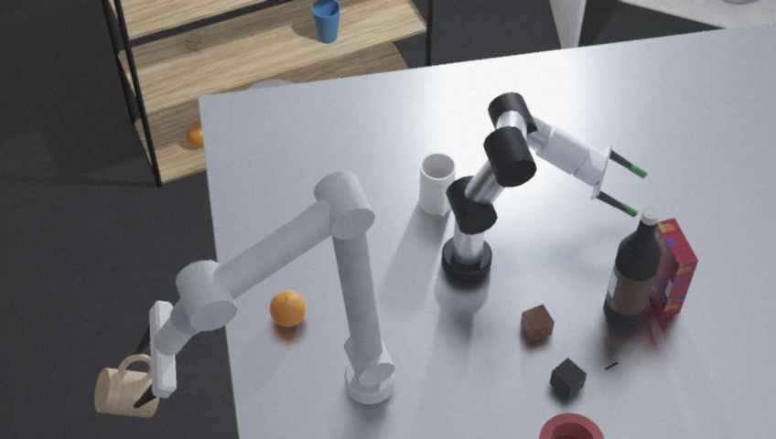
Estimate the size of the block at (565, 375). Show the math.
Actual size ≈ 5.6 cm
Endpoints: (557, 367), (579, 390)
Apparent size = √((579 - 557)² + (390 - 367)²) = 32 px
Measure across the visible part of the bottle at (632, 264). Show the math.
Actual size ≈ 7.2 cm
Endpoints: (615, 259), (656, 271)
Apparent size = √((656 - 615)² + (271 - 259)²) = 43 px
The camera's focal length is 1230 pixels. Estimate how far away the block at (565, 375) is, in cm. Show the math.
Depth = focal length · actual size / apparent size = 1230 · 5.6 / 32 = 215.2 cm
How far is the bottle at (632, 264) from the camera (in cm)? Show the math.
Depth = focal length · actual size / apparent size = 1230 · 7.2 / 43 = 206.0 cm
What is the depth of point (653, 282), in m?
2.30
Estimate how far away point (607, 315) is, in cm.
229.6
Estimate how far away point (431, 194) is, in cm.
239.9
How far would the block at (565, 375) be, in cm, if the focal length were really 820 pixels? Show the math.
Depth = focal length · actual size / apparent size = 820 · 5.6 / 32 = 143.5 cm
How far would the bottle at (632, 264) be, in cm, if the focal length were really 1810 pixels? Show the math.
Depth = focal length · actual size / apparent size = 1810 · 7.2 / 43 = 303.1 cm
